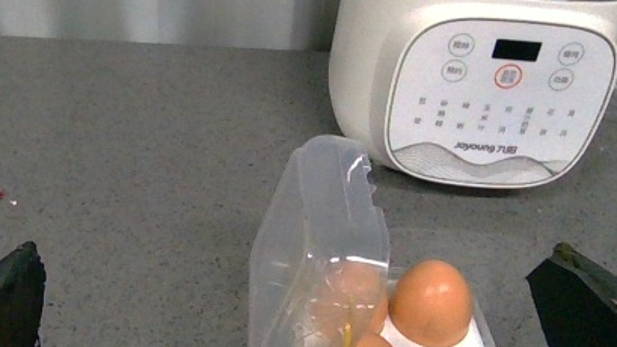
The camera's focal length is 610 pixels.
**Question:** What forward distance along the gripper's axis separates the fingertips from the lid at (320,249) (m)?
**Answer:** 0.102 meters

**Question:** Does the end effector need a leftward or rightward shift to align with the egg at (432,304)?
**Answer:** right

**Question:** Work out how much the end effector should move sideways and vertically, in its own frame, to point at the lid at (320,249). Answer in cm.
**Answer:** right 2.4 centimeters, then down 8.3 centimeters

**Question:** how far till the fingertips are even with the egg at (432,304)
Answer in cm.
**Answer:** 14.8 centimeters

